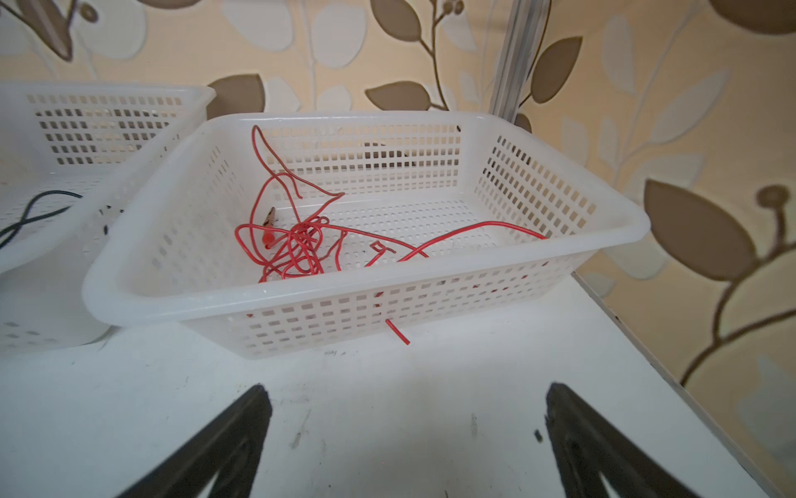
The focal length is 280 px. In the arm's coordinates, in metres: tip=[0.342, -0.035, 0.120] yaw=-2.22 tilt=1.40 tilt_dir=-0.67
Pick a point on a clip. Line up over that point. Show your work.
Clip: at (268, 239)
Spot straight below the gripper: below the image
Gap right in the image ≈ -0.141 m
Gap up in the image ≈ 0.199 m
Image right, in the arm's axes = (cos(yaw), sin(yaw)) = (cos(-2.22), sin(-2.22)) = (-0.605, -0.797)
Image up, in the arm's axes = (-sin(yaw), cos(yaw)) = (0.797, -0.605)
Move = gap right × image right + gap up × image up = -0.141 × (-0.605, -0.797) + 0.199 × (0.797, -0.605) = (0.244, -0.008) m
Goal = tip + move = (0.342, -0.035) + (0.244, -0.008) = (0.586, -0.043) m
Distance to move = √(0.244² + (-0.008)²) = 0.244 m
Lined up already (within 0.02 m)? 0.244 ≥ 0.02, so no
